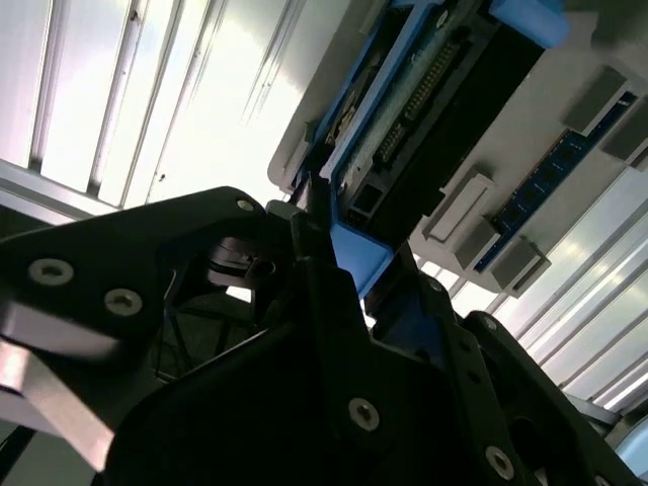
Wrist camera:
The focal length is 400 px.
Pixel (236, 145) vs pixel (185, 273): how much deeper into the scene is the first, in cm?
Answer: I'd say 16.9 cm.
How big is the depth gap between pixel (597, 54) and pixel (67, 248), in cm?
Answer: It's 4.6 cm deeper.
Depth to pixel (529, 48), please. Give it in cm.
Answer: Pixel (529, 48) sits about 8.9 cm away.
Tell me the distance from the camera to pixel (191, 107). Give it in cm.
Answer: Maybe 25.5 cm.
Give the depth of pixel (553, 354) relative to the camera. Give it in cm.
Answer: It's 35.8 cm away.
how far is it pixel (191, 107) to pixel (553, 354)
Give it in cm.
Answer: Straight line: 36.1 cm.
